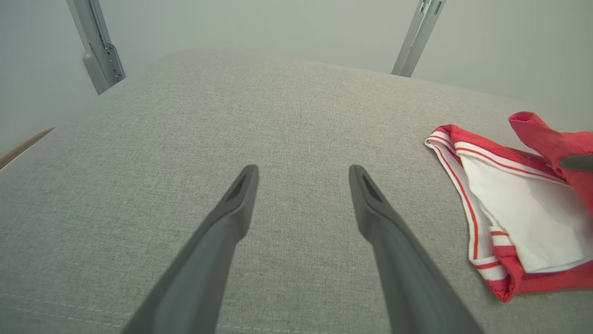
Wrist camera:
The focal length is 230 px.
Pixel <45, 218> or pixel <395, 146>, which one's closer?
Pixel <45, 218>.
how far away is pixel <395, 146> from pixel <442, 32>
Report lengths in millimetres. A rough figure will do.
662 mm.
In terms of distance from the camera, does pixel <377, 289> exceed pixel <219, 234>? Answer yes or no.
Yes.
